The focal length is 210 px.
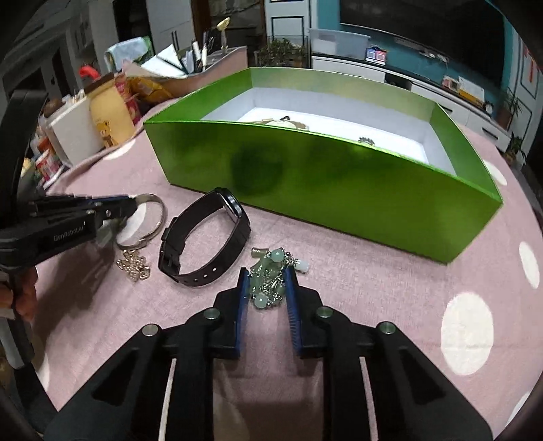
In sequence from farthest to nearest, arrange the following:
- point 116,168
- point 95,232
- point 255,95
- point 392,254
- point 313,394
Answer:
1. point 255,95
2. point 116,168
3. point 392,254
4. point 95,232
5. point 313,394

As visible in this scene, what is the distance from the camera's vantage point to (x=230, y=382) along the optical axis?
90 millimetres

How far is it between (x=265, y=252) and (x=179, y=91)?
16.18 inches

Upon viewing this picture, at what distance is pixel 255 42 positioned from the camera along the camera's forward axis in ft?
8.85

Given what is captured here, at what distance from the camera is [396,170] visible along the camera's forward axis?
9.2 cm

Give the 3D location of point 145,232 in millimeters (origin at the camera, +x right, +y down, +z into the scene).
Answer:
(-108, 10, 161)

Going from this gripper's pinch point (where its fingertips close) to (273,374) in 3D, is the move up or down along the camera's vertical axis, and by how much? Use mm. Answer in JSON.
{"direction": "down", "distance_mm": 49}

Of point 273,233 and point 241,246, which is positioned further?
point 273,233

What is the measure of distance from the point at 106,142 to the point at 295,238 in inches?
14.57

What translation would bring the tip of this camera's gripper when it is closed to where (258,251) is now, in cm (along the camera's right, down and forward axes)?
(-0.8, -1.6, 0.9)

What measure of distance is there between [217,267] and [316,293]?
60mm

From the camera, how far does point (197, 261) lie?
142 mm

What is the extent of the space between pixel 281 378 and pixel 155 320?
0.289 ft

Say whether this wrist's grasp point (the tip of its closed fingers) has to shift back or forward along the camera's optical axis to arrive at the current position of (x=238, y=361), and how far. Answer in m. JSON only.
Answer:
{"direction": "back", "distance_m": 0.031}

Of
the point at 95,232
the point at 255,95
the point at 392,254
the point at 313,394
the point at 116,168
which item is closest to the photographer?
the point at 313,394

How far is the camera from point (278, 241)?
149 millimetres

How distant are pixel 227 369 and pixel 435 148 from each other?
294 millimetres

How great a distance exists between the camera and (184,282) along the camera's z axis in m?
0.12

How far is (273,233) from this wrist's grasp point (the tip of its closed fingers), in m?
0.04

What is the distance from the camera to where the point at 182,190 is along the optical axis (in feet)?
0.63

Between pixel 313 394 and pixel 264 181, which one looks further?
pixel 264 181

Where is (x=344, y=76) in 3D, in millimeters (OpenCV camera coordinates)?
(100, -191, 215)

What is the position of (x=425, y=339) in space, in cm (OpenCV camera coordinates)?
(10.2, 7.8, 9.0)

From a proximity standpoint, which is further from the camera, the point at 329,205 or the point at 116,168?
the point at 116,168

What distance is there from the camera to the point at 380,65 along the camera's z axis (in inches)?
44.73

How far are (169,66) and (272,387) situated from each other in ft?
1.62

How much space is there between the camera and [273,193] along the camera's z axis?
14.7 cm
